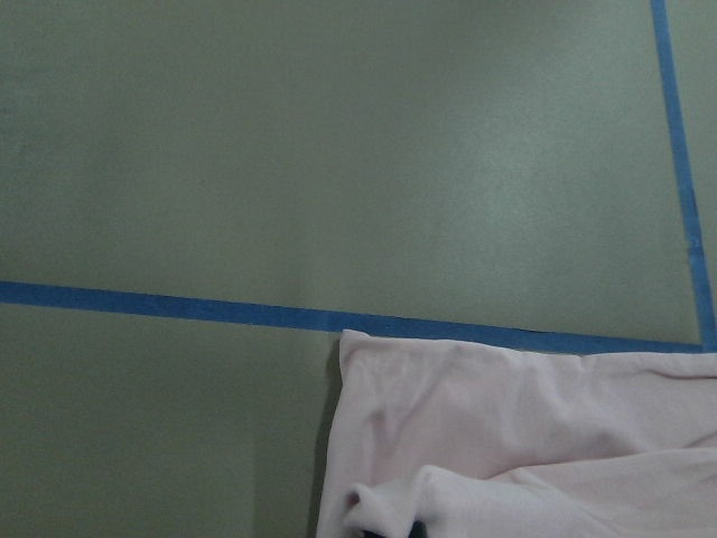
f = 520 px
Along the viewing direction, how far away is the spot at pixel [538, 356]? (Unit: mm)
254 mm
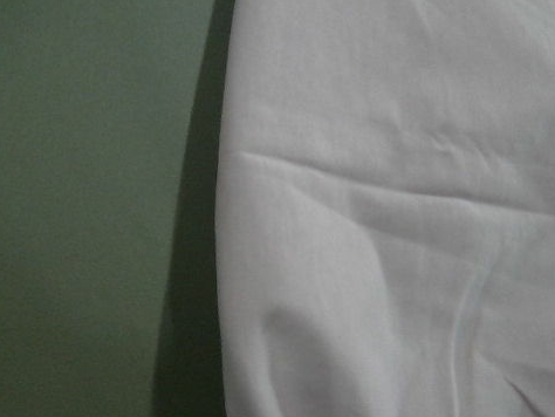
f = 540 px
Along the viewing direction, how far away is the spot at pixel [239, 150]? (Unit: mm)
173 mm
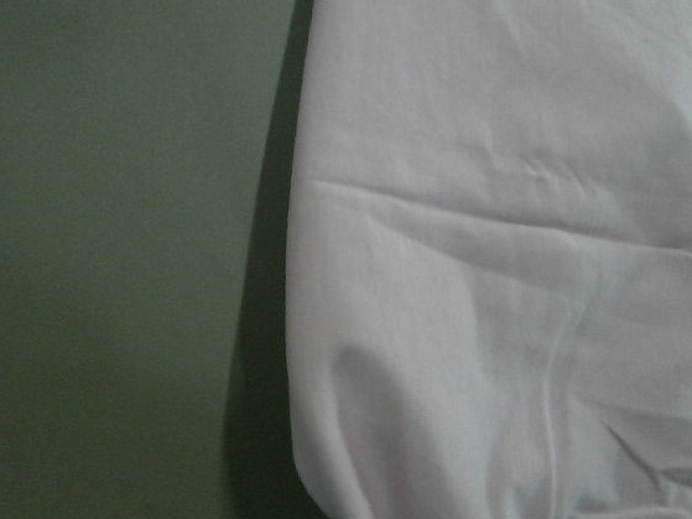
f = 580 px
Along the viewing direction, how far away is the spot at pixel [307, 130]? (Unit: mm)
172 mm
